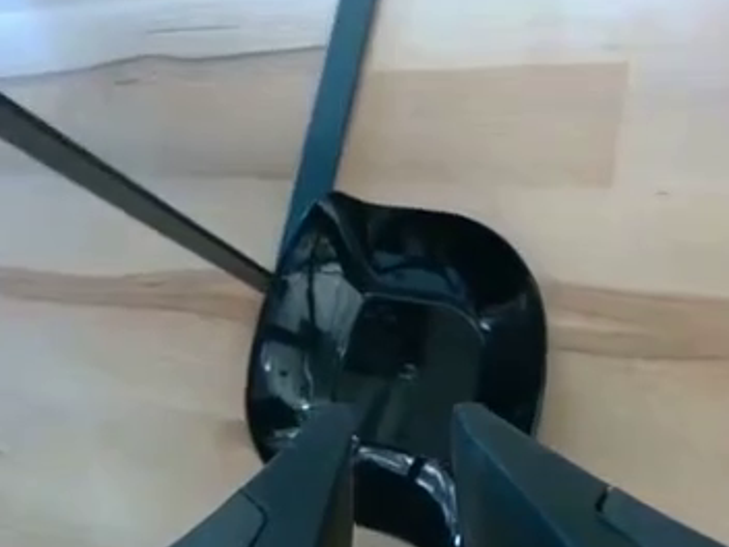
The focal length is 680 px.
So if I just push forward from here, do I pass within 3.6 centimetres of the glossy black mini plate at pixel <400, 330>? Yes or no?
yes
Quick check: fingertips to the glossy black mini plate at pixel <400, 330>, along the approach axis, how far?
0.088 metres
